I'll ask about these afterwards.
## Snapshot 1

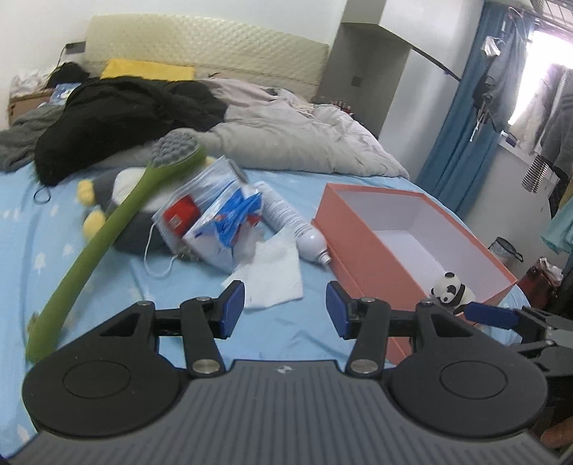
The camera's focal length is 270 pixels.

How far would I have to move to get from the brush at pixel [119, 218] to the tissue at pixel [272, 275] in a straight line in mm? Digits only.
253
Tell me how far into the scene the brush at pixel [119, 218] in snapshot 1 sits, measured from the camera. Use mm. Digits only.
325
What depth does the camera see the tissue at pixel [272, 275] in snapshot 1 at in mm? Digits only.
426
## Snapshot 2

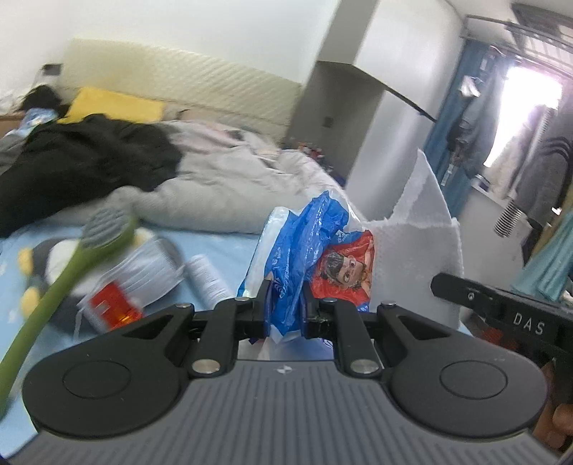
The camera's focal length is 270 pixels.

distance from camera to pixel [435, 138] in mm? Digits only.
2136
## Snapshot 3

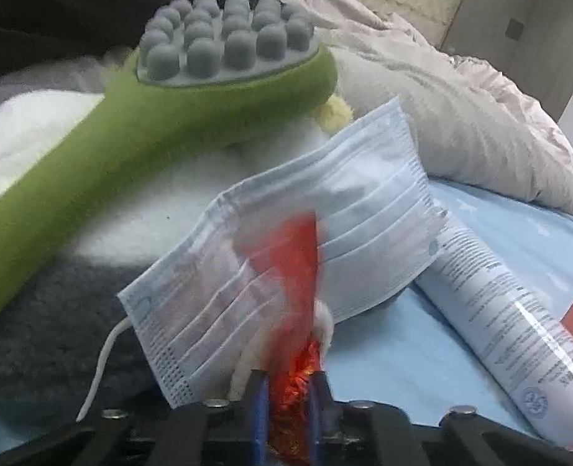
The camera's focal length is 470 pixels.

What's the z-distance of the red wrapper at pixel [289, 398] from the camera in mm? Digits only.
148
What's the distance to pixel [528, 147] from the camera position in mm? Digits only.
573
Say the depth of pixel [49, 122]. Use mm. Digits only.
178
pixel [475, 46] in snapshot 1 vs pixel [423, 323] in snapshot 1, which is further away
pixel [475, 46] in snapshot 1
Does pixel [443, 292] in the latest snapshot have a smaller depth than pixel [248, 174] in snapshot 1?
yes
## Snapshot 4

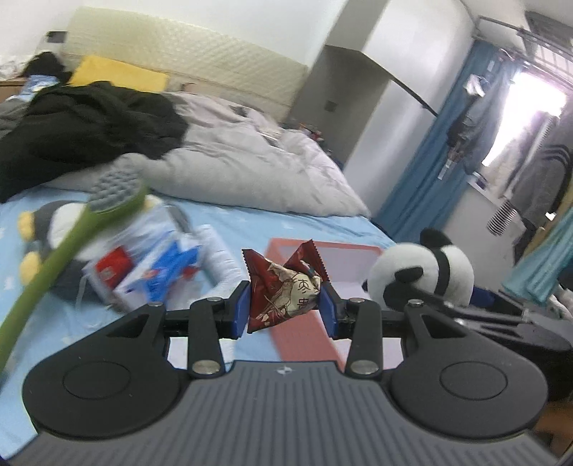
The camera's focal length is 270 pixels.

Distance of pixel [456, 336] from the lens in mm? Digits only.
71
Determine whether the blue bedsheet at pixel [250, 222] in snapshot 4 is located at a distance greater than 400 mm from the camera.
yes
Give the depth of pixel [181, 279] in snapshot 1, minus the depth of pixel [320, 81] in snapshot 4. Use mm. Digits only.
-1622
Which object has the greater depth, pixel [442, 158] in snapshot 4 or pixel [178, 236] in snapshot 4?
pixel [442, 158] in snapshot 4
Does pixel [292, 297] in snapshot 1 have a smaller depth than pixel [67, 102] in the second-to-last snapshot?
no
